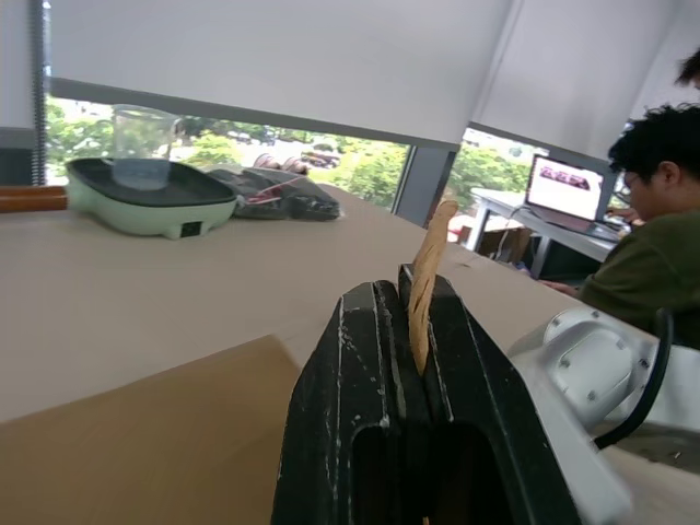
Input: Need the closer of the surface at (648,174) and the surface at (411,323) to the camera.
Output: surface at (411,323)
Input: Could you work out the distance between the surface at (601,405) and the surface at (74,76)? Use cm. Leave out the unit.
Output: 80.3
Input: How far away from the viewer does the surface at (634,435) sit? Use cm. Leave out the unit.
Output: 22.9
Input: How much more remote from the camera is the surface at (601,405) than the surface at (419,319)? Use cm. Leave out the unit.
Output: 14.1
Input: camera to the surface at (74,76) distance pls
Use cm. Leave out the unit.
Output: 66.6
